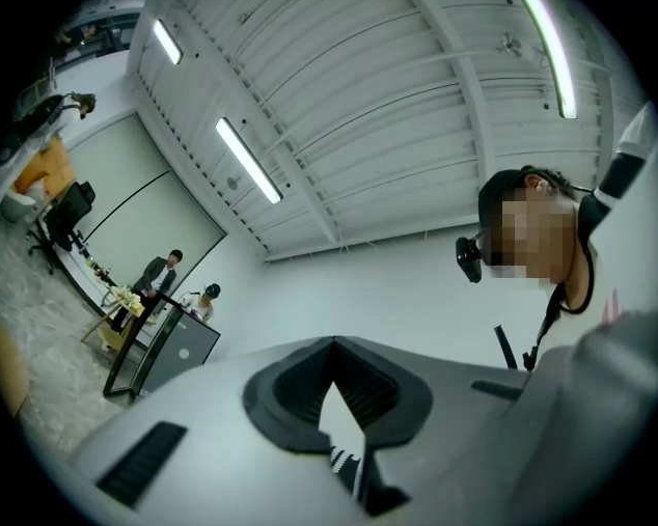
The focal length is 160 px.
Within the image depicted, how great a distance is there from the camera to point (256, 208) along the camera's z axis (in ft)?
7.058

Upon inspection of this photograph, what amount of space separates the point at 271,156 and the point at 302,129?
0.482 m

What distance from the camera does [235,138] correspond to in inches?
42.76

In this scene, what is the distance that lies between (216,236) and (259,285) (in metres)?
1.148

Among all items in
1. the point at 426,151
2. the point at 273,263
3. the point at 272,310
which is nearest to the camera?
the point at 426,151

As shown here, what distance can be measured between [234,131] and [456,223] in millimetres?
2214

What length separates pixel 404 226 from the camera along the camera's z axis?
1478 millimetres

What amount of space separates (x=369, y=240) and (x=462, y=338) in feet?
4.104

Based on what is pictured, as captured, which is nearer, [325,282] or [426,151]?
[426,151]

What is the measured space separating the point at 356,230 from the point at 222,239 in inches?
84.51

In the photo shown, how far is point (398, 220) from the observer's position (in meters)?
1.610

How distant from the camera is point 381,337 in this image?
3.428ft

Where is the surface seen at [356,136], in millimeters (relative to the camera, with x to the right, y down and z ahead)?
(236, -1097, 1132)

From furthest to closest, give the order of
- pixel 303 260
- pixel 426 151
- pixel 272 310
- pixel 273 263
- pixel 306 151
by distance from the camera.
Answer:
pixel 273 263, pixel 303 260, pixel 272 310, pixel 306 151, pixel 426 151

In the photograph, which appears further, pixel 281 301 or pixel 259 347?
pixel 281 301

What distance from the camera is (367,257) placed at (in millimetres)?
1678

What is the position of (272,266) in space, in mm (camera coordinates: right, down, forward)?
(-1012, 57, 2726)

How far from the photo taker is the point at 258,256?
278.3cm

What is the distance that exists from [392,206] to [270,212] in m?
1.634

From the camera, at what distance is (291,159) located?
139.6 cm

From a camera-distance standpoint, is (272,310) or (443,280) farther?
(272,310)

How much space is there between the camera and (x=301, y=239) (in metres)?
2.361

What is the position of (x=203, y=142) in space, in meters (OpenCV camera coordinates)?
(-1.682, -1.615, 1.463)
